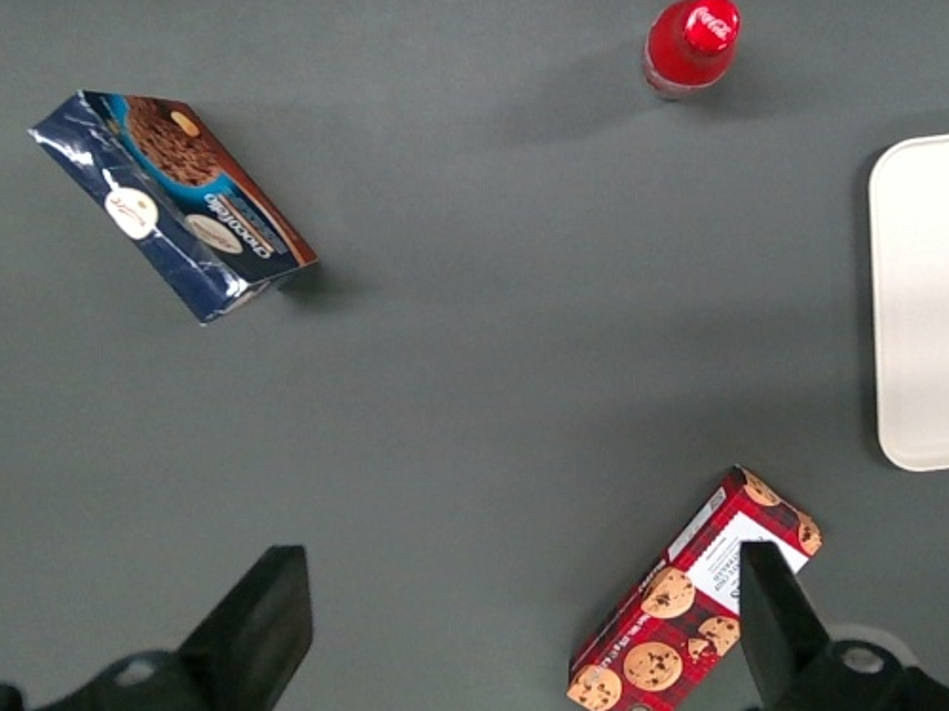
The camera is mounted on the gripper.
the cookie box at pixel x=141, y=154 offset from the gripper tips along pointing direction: 274 millimeters
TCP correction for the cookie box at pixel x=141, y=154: left by 231 millimeters, up by 96 millimeters
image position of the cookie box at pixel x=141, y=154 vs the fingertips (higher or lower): higher
